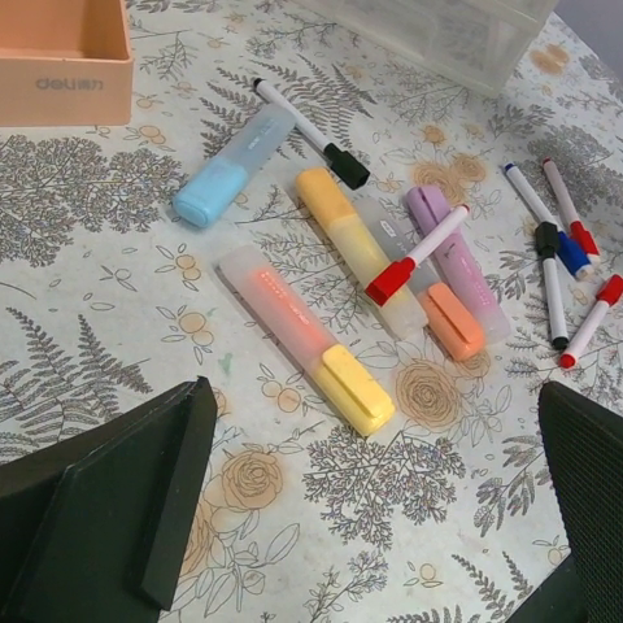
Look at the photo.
To make space for a caption beside the purple highlighter near <426, 201>, away from the yellow highlighter near <319, 353>, should the image be padded on the right or left edge?
=> right
If a marble started at the purple highlighter near <426, 201> and rolled straight toward the left edge of the photo, would it cross the photo's centre line?
=> yes
